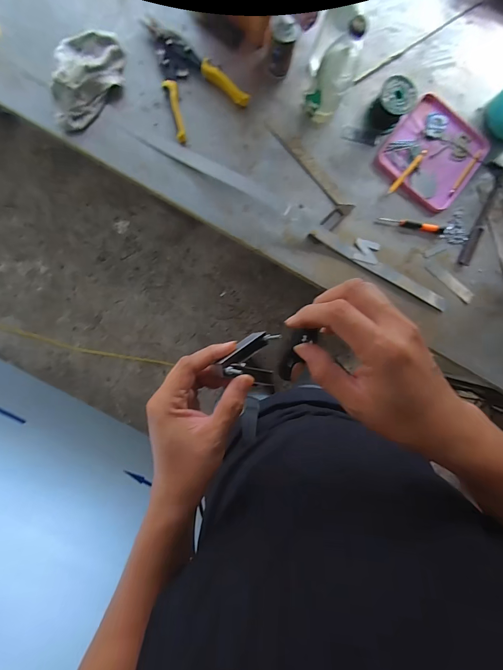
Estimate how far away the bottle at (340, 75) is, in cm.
57.1
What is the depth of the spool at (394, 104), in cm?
63.3
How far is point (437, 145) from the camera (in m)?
0.661
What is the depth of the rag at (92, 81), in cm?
58.8
